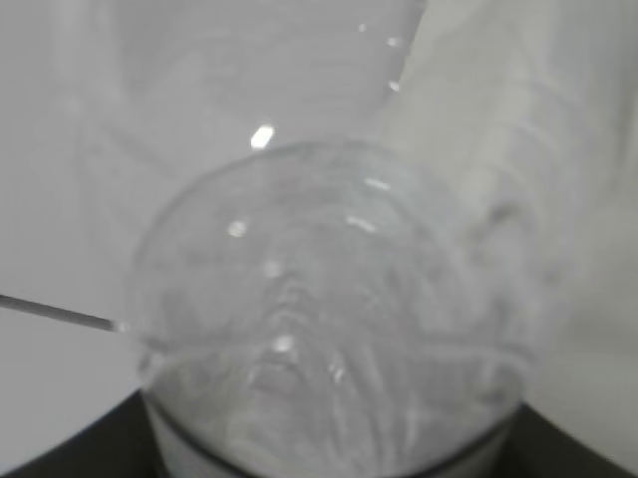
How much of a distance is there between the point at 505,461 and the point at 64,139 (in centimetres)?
35.3

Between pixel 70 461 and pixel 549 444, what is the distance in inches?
2.69

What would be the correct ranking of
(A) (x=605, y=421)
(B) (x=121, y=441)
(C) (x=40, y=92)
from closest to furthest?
(B) (x=121, y=441)
(A) (x=605, y=421)
(C) (x=40, y=92)

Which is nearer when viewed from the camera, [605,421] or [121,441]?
[121,441]

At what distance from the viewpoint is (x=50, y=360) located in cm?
35.0

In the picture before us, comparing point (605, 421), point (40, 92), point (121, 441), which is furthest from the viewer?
point (40, 92)

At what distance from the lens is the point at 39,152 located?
338mm

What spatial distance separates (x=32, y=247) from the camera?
340 millimetres

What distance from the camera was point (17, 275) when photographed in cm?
33.7

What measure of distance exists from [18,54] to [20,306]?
0.559 ft

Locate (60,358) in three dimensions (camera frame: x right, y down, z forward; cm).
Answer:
(-18.4, 9.7, 35.3)

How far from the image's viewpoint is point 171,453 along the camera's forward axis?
0.070 metres

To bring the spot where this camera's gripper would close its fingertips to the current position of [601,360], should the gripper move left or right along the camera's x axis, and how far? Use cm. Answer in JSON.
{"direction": "right", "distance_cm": 10.8}

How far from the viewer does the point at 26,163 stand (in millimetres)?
335

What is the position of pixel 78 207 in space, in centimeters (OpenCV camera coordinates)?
(-17.1, -1.1, 35.0)

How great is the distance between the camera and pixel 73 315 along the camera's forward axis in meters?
0.355

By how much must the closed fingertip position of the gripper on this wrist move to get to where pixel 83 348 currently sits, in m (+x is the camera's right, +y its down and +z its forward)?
(-0.173, 0.055, 0.238)

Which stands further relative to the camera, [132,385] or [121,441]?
[132,385]

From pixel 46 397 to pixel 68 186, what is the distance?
0.151 meters

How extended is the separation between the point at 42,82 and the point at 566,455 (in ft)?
1.202

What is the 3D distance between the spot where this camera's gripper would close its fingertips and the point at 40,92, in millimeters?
312

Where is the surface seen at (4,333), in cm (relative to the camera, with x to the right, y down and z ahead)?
(-21.5, 7.5, 33.8)

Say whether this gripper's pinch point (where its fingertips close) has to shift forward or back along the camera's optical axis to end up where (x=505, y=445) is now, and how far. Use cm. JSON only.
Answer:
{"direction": "back", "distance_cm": 4.6}

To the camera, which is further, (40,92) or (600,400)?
(40,92)

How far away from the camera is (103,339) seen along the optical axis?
0.363 m

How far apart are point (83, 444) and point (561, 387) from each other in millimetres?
193

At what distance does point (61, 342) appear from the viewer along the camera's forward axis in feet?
1.155
